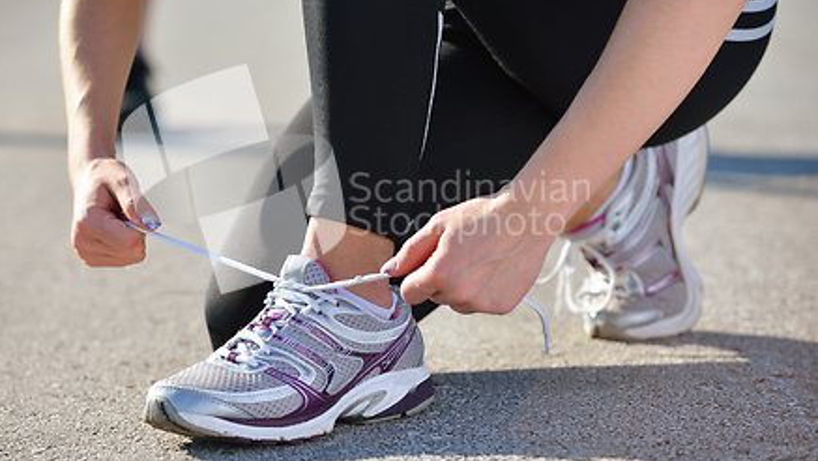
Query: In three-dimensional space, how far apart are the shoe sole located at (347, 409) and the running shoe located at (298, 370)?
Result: 6 centimetres
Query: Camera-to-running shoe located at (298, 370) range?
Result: 119 centimetres
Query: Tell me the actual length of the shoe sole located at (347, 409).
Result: 25 centimetres
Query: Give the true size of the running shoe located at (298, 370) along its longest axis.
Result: 25 centimetres
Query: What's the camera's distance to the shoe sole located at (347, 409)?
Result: 122 centimetres
